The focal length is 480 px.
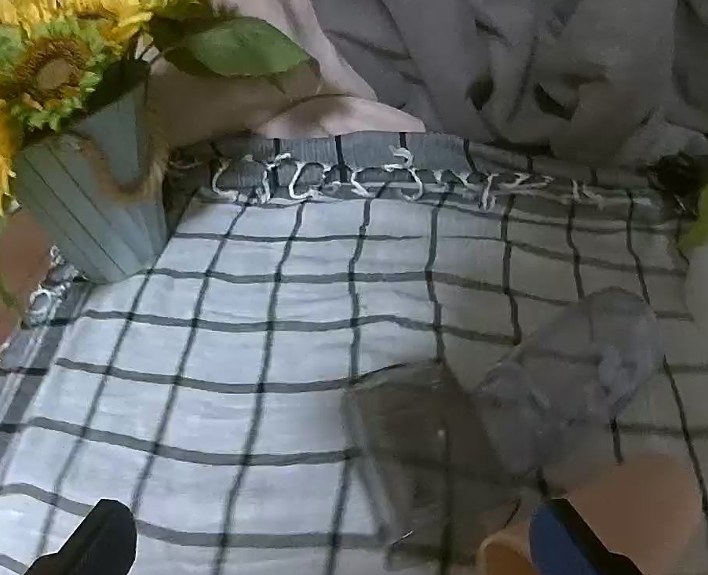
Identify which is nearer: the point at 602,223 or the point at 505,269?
the point at 505,269

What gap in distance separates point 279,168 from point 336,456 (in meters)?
0.294

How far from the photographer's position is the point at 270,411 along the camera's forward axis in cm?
28.8

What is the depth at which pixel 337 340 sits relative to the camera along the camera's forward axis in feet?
1.075

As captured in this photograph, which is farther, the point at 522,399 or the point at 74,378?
the point at 74,378

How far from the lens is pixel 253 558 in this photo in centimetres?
22.0

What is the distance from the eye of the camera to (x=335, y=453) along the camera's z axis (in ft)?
0.872

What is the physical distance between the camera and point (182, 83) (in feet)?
1.347

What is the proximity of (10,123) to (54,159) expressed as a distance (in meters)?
0.079

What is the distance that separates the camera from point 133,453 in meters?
0.268

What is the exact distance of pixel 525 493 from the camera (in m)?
0.241

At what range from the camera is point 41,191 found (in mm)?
295

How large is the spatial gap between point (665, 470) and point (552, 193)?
0.300 metres

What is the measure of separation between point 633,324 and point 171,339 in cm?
30.9

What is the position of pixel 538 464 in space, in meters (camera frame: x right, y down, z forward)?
(0.093, 0.085, 0.214)

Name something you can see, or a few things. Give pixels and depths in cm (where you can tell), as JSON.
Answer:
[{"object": "clear plastic cup", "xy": [574, 376]}, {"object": "terracotta-pink cup", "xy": [641, 508], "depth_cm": 16.9}, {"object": "white cloth", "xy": [260, 383], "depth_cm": 30.4}, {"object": "smoky grey tumbler", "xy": [425, 462], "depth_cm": 20.3}]

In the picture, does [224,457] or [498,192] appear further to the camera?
[498,192]

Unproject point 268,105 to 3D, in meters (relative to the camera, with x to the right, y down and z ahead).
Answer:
(-0.082, -0.184, 0.454)
